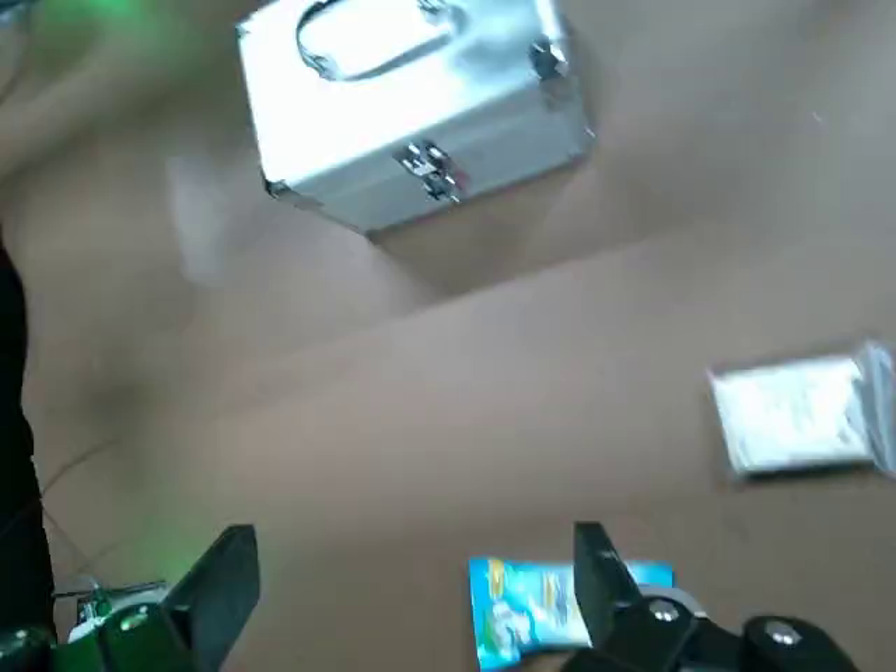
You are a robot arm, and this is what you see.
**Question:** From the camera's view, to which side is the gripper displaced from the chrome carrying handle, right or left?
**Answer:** right

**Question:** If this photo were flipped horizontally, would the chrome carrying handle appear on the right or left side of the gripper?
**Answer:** right

